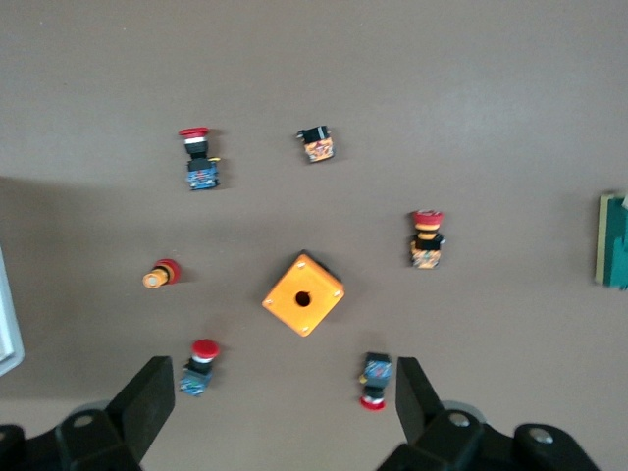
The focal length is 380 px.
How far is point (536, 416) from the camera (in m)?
0.569
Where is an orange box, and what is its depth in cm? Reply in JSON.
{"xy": [308, 291], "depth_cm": 47.7}
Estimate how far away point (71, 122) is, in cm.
50.7
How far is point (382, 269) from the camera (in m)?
0.532
